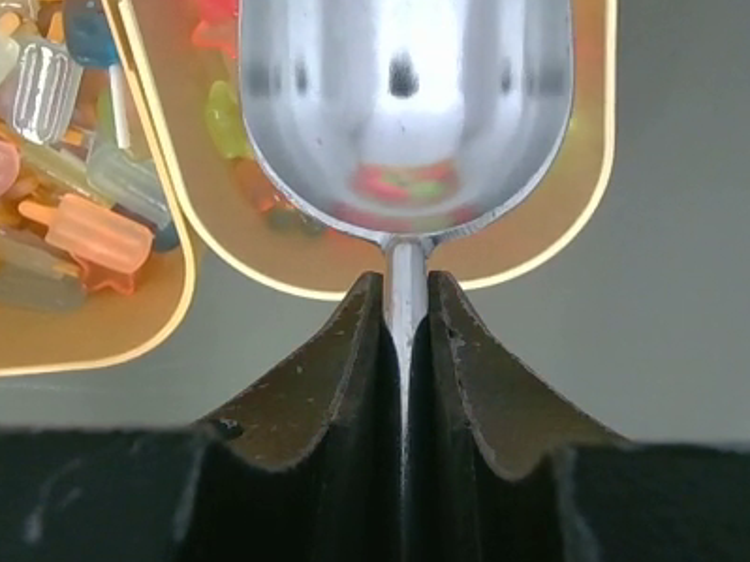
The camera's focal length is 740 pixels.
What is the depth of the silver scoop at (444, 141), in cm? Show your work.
Actual size ≈ 4.5 cm
Edge pixels: (252, 141), (561, 141)
Size in pixels = 561 - 252 = 309 px
Depth = focal length · actual size / size in pixels = 740 · 4.5 / 309 = 10.8 cm
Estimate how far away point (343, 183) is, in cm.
10.9
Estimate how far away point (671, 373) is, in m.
0.27
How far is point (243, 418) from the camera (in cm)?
7.8
